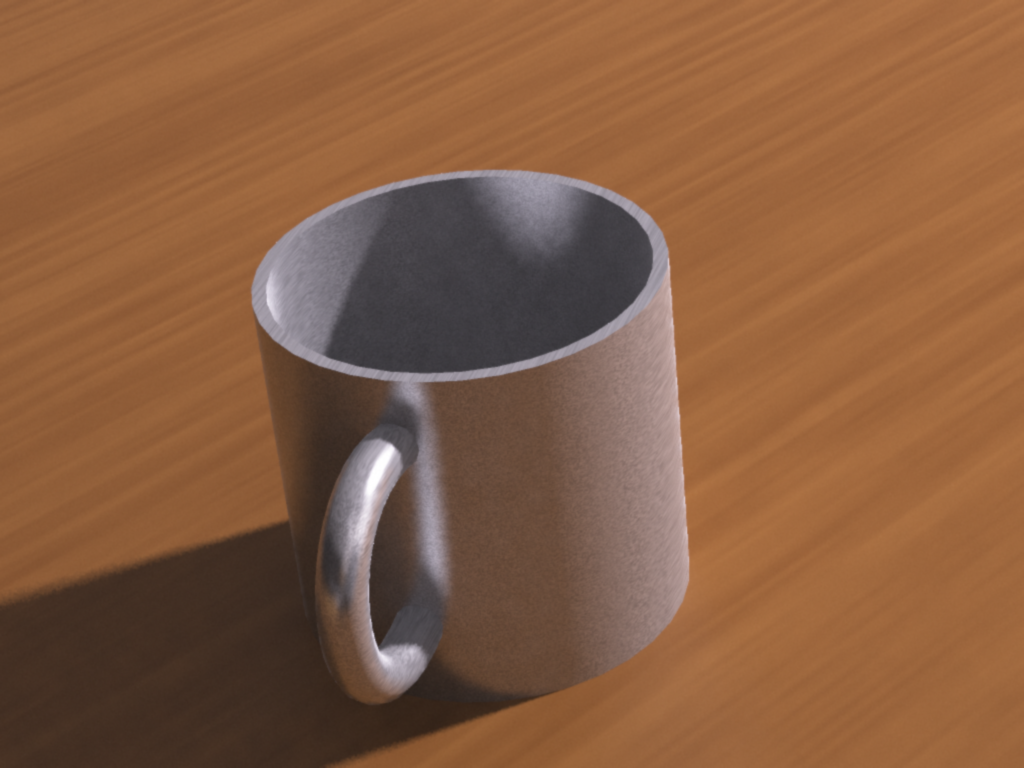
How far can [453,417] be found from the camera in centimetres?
47.0

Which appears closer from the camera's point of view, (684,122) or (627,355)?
(627,355)

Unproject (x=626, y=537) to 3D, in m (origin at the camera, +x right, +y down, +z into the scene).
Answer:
(0.023, 0.031, 0.499)

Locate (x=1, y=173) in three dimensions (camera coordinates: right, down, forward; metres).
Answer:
(-0.148, -0.061, 0.728)

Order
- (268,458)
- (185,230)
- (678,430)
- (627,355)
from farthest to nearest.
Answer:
(185,230)
(268,458)
(678,430)
(627,355)

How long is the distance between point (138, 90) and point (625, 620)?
323 mm

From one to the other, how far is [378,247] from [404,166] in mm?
175

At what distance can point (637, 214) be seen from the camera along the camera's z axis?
51.3cm

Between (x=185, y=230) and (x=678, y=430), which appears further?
(x=185, y=230)

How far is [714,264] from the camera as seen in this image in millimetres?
646

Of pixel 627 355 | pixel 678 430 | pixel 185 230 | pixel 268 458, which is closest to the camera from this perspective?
pixel 627 355

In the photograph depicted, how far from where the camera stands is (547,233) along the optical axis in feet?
1.76

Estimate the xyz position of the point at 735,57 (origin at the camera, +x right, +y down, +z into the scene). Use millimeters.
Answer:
(67, -97, 748)

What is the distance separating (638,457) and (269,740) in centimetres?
9.3

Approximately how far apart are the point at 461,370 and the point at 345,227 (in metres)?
0.05

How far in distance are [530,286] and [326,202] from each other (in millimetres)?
162

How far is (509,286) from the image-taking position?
1.793 ft

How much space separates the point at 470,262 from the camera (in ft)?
1.79

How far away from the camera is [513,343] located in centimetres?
55.5

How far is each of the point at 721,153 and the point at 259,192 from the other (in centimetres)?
13.0

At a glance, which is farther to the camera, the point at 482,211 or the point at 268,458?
the point at 268,458

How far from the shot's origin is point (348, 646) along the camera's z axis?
1.501 ft

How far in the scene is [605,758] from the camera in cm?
48.9
